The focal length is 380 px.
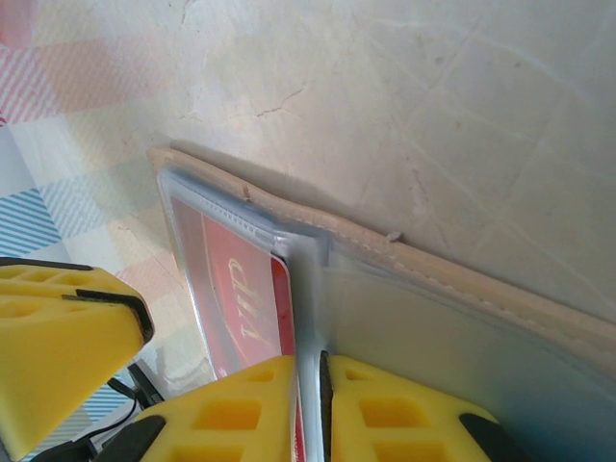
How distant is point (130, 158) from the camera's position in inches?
6.40

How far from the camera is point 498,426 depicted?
0.06 m

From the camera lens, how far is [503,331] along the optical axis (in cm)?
6.0

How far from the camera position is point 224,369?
158 millimetres

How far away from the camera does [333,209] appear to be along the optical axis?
0.08 metres

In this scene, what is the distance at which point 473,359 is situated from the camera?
0.218 feet

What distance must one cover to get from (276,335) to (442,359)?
4.6 cm

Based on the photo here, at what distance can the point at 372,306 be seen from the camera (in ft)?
0.26

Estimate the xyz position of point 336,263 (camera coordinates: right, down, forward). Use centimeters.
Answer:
(0.7, 0.7, 8.2)

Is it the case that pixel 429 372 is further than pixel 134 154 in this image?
No

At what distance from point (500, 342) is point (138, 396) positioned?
491mm

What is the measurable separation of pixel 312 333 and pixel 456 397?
1.38 inches

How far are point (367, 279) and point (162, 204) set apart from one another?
0.10 meters

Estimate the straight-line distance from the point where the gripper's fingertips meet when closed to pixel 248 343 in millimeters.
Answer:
36

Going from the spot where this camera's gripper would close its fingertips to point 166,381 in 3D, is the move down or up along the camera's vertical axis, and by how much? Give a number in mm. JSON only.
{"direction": "down", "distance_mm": 100}

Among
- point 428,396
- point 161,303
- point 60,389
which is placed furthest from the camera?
point 161,303

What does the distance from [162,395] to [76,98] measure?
0.33 meters

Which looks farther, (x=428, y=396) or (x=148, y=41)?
(x=148, y=41)

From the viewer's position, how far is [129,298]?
0.12m

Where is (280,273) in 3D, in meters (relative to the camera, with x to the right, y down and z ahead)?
(-0.006, 0.010, 0.092)

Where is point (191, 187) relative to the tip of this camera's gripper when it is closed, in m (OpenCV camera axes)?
(-0.036, -0.049, 0.022)

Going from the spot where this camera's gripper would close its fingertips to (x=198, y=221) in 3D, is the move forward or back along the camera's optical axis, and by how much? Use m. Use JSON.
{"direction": "forward", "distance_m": 0.028}

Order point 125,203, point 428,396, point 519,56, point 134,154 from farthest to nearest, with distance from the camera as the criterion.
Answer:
point 125,203 > point 134,154 > point 428,396 > point 519,56

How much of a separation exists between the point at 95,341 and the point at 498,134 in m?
0.11

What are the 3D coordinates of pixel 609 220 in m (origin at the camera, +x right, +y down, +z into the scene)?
(0.036, -0.001, 0.044)

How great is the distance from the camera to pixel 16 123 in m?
0.38
